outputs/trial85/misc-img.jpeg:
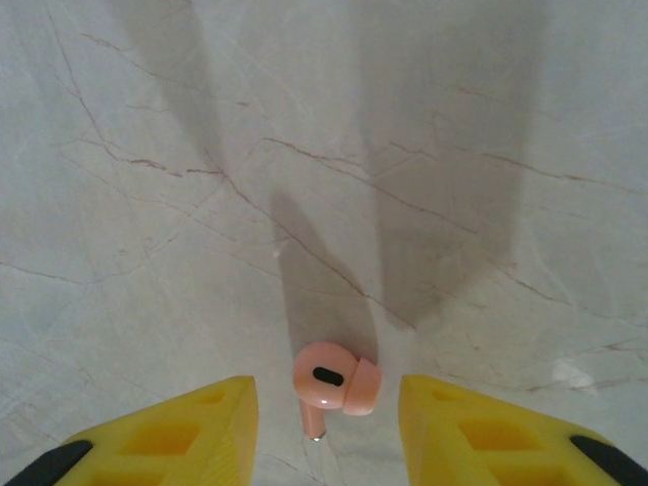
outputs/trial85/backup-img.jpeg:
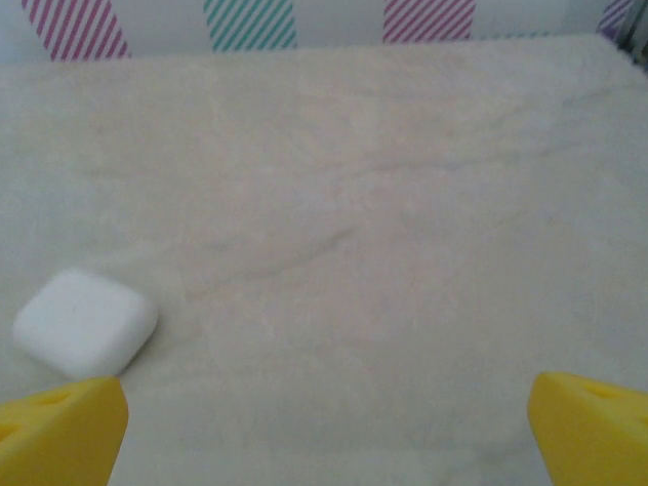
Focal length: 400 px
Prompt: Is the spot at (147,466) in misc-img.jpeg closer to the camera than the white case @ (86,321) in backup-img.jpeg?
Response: Yes

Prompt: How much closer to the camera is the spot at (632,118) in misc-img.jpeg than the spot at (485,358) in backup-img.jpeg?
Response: 108 mm

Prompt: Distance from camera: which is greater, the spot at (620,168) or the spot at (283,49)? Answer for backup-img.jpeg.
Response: The spot at (283,49)

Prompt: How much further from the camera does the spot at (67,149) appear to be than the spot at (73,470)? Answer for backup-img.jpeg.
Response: 223 mm

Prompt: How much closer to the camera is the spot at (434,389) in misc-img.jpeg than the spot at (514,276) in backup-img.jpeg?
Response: 121 mm

